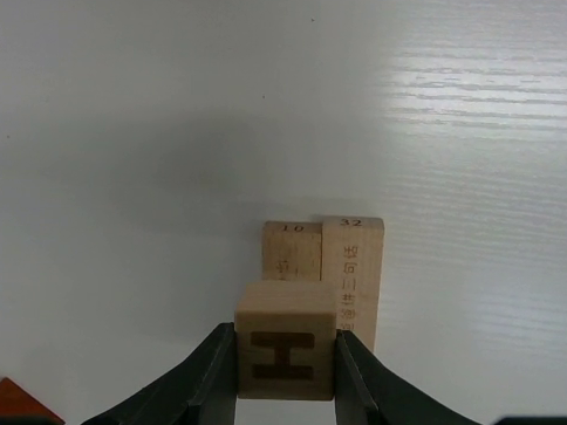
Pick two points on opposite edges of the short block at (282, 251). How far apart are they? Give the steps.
Real size ≈ 2.4 cm
Endpoints: (262, 251), (321, 251)
Size in pixels = 321 - 262 = 59 px
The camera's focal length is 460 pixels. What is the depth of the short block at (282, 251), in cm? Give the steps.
Distance from the camera = focal length * real size / size in pixels = 460 * 2.4 / 59 = 18.7 cm
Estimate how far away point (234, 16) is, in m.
0.167
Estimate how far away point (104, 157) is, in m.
0.193
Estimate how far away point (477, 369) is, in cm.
21.5
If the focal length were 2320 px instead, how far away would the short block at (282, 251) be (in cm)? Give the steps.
Distance from the camera = focal length * real size / size in pixels = 2320 * 2.4 / 59 = 94.4 cm
